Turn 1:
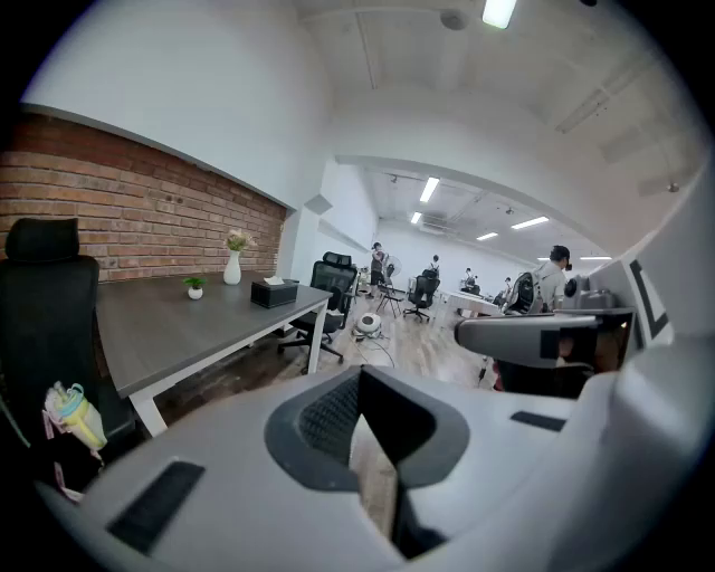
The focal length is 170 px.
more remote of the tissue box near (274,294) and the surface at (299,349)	The surface at (299,349)
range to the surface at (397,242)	542.2 cm
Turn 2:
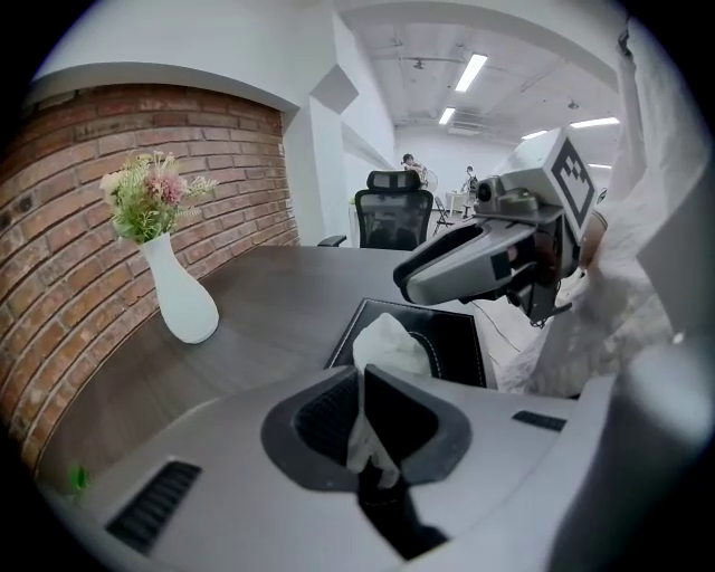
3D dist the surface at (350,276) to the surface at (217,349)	32.7 cm
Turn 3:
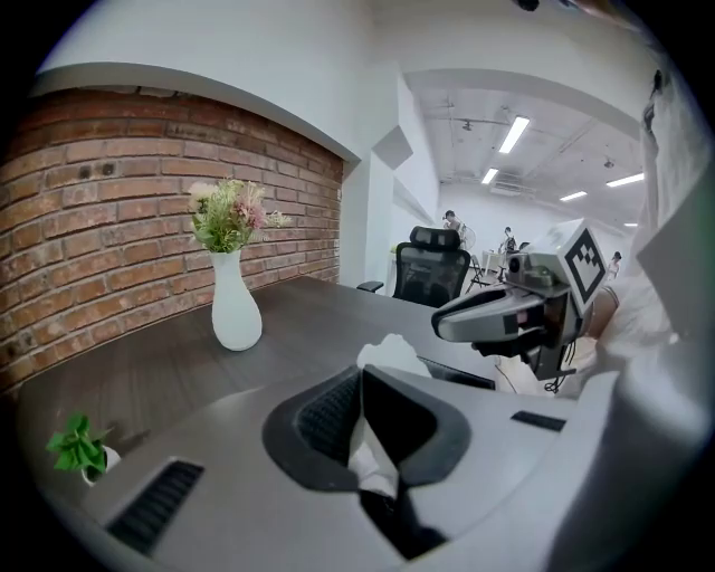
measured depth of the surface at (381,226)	113.2 cm
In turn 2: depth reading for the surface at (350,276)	42.9 cm
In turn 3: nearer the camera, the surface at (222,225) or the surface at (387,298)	The surface at (222,225)
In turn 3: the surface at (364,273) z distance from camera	105.0 cm
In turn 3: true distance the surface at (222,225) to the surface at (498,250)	586.8 cm
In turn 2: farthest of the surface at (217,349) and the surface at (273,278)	The surface at (273,278)
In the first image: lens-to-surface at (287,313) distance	70.6 cm
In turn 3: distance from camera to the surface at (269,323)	41.1 cm
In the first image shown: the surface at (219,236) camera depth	97.8 cm
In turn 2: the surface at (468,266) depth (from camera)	9.7 cm
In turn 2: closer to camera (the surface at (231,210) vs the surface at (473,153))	The surface at (231,210)
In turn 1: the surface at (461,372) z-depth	177.4 cm
